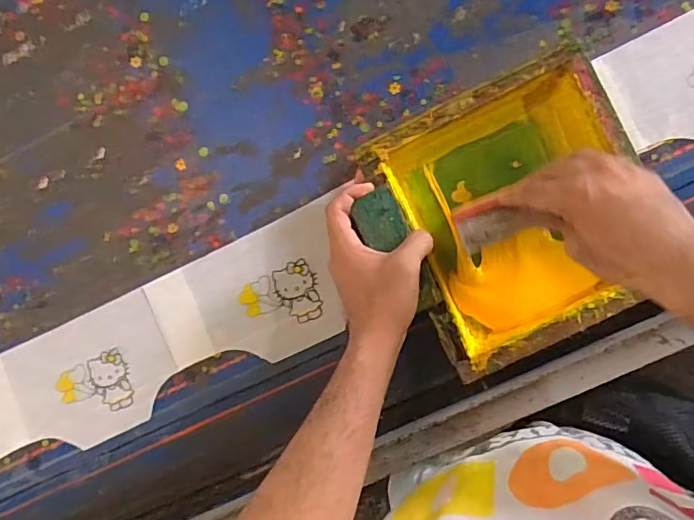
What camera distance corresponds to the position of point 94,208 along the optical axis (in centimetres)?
61.1

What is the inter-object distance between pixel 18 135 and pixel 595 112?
0.644 metres

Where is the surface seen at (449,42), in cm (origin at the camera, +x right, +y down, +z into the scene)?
(10.7, -22.7, 52.8)

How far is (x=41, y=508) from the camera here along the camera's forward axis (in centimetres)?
61.5

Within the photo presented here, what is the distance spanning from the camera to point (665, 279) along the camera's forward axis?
12.52 inches

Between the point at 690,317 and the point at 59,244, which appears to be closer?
the point at 690,317

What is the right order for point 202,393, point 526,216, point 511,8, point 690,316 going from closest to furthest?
point 690,316 → point 526,216 → point 511,8 → point 202,393

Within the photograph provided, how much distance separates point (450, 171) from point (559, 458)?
29.0 centimetres

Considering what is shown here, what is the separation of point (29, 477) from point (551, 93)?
0.709m

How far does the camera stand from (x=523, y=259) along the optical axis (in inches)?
19.51

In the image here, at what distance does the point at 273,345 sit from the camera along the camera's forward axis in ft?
1.824

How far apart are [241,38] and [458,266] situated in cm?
34.6

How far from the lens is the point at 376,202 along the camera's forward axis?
47.2 centimetres

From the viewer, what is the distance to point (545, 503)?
1.153ft

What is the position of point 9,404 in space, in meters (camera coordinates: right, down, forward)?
(-0.381, 0.164, 0.623)

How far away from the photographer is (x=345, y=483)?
39.8cm

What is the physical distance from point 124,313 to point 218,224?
146mm

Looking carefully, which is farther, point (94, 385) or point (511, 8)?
point (94, 385)

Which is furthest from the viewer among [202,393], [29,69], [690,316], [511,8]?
[29,69]

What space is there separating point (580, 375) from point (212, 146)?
0.456 m

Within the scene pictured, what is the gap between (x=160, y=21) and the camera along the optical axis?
60.3 centimetres

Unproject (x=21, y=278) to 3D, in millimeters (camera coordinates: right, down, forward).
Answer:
(-374, 21, 631)
